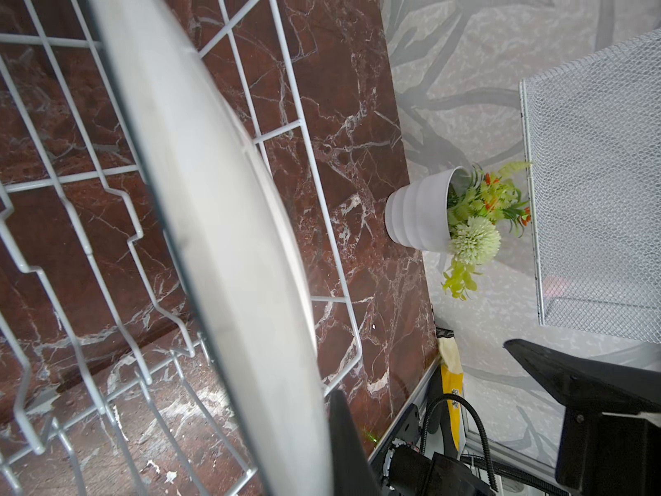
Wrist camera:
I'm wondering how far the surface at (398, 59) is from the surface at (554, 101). roughly 0.288 meters
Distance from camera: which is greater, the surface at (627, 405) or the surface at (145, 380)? That would be the surface at (145, 380).
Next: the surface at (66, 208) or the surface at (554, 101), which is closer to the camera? Pretty sure it's the surface at (66, 208).
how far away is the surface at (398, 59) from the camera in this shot The surface at (398, 59) sits about 0.570 meters away.
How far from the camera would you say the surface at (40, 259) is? The camera is 0.190 meters from the surface at (40, 259).
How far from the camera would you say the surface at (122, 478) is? It's roughly 0.224 meters from the lens.
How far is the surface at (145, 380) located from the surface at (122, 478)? 0.073 meters or so.
